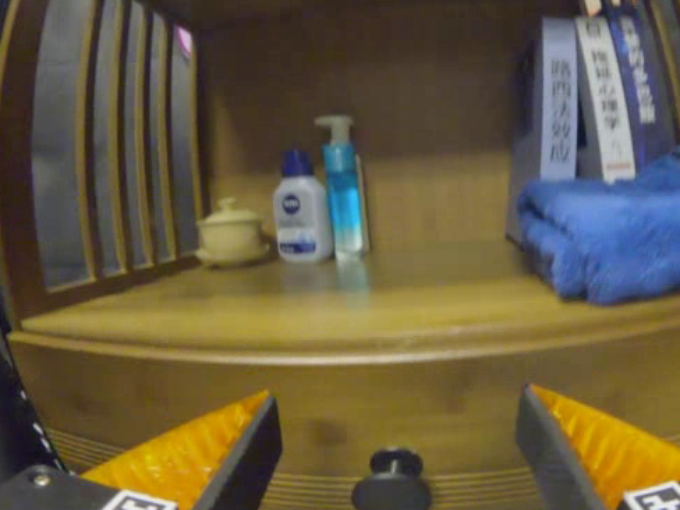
**Find the distance between the bench at pixel <392, 298> and the camera.**
30.1 cm

**Checking: how far is point <485, 368> from my camera right now?**
20.3 cm

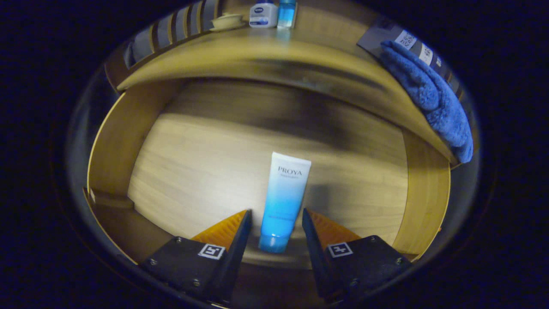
**Find the distance between point <335, 105> and the camera.**
21.2 cm

**Checking: how far is point <334, 104> from my camera right now?**
21.3 cm

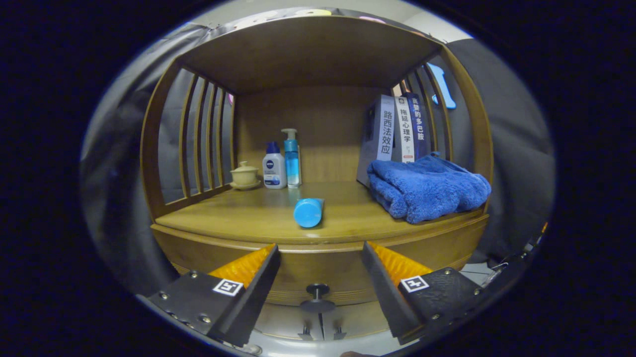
**Find the distance between the small dark round knob at pixel <317, 290> and the camera.**
14.7 cm

**Checking: how far is the folded blue towel at pixel <427, 188> from my camera right now?**
16.2 cm

